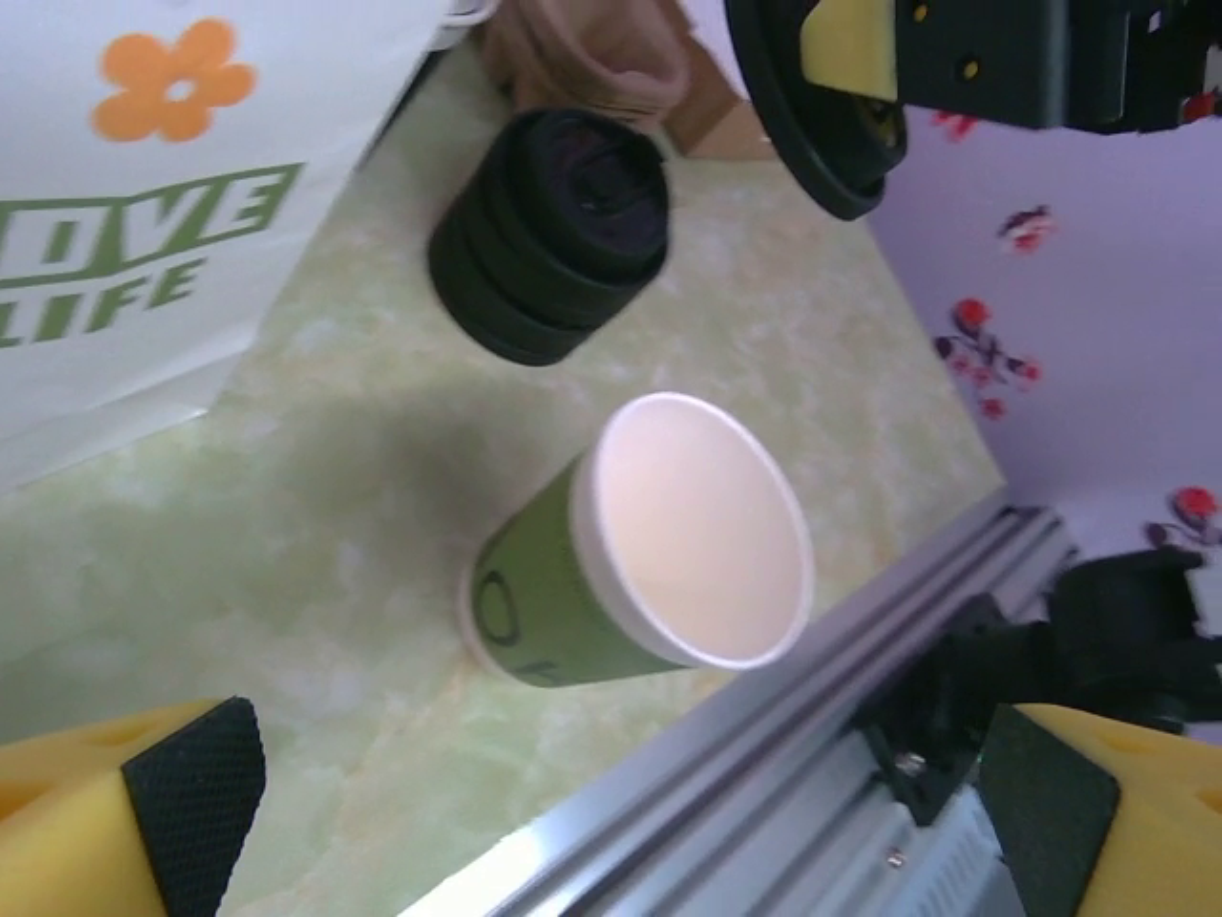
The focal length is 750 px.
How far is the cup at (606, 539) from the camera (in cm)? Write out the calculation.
True size ≈ 11.4 cm
Endpoints: (482, 551), (805, 522)
Size in the image = √((805 − 482)² + (551 − 522)²) = 324 px
Depth = focal length × true size ÷ size in the image = 750 × 11.4 ÷ 324 = 26.4 cm
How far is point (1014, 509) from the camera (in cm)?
69.5
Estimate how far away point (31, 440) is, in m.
0.190
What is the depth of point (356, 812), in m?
0.237
